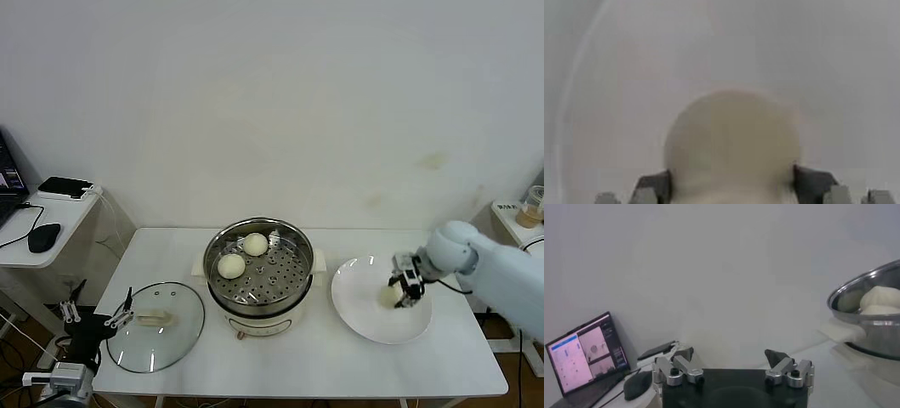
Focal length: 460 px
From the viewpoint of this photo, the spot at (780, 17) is 30.0 centimeters away.
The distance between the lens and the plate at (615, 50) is 27.6 centimeters.
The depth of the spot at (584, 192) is 28.5 centimeters.
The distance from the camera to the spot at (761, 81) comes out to 30.3 centimeters.
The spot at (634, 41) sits 27.9 centimeters from the camera.
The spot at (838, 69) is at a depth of 31.4 centimeters.
